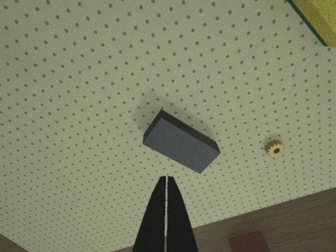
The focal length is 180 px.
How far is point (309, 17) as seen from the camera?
0.167 metres

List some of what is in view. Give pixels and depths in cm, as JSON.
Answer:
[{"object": "gear", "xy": [274, 148], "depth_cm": 24.2}, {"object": "block", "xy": [180, 142], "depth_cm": 21.6}]

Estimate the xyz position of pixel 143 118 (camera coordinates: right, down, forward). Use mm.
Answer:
(-30, -9, 226)

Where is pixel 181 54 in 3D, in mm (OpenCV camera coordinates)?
(14, -75, 191)

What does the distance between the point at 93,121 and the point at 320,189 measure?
1.209ft

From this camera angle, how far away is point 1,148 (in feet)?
0.795

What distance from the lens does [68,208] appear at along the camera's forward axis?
0.995 feet

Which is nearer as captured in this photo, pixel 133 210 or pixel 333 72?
pixel 333 72

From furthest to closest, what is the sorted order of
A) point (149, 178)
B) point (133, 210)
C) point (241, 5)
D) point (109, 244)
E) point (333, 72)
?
1. point (109, 244)
2. point (133, 210)
3. point (149, 178)
4. point (333, 72)
5. point (241, 5)

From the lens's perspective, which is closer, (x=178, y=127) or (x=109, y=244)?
(x=178, y=127)

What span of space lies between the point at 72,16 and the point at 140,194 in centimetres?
25.0

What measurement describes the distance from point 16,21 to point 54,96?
77 millimetres

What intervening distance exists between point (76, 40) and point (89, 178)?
0.621ft

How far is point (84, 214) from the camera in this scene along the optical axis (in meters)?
0.312

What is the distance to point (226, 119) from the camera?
0.230 meters

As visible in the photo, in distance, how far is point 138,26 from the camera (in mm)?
178

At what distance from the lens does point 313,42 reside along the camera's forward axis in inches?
7.45

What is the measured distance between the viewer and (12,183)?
0.274 m
